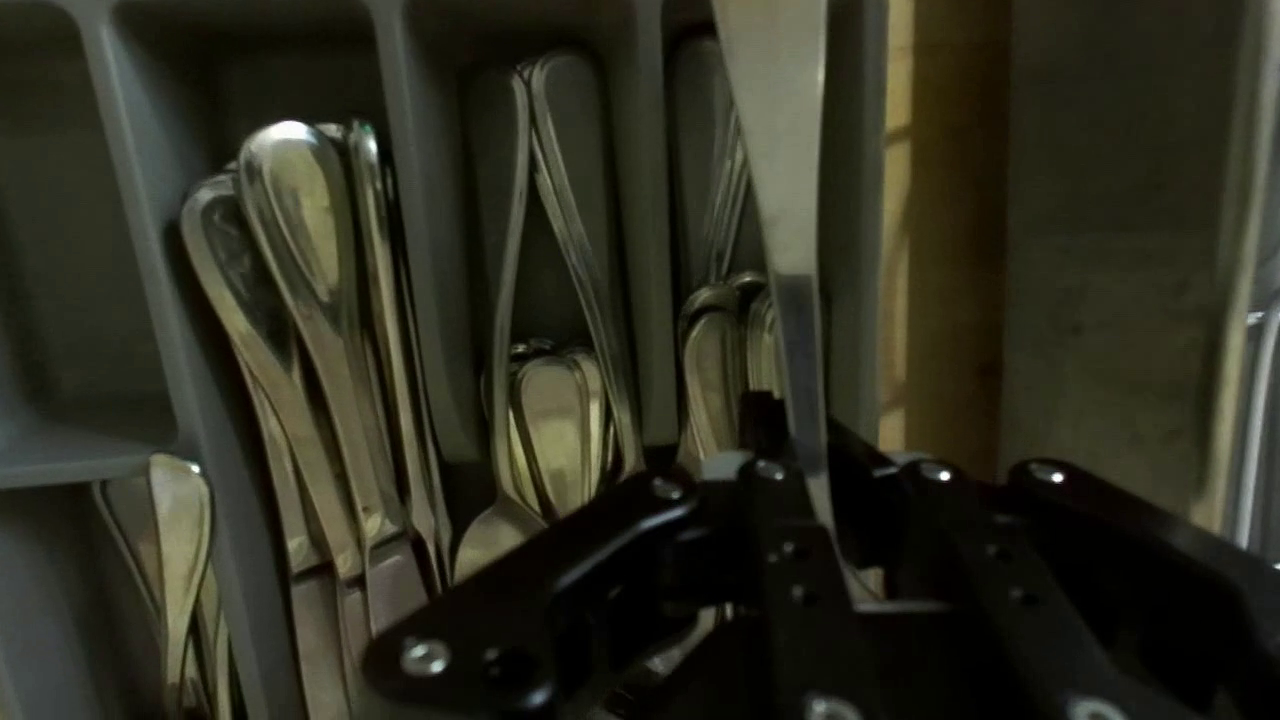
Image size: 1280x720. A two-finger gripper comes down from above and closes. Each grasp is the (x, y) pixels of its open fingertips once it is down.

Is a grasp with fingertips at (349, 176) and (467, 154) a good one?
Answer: Yes

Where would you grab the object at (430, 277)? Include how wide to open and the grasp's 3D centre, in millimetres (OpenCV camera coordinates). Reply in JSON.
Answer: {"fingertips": [[353, 194], [478, 190]], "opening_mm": 30, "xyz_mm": [-57, -43, 185]}

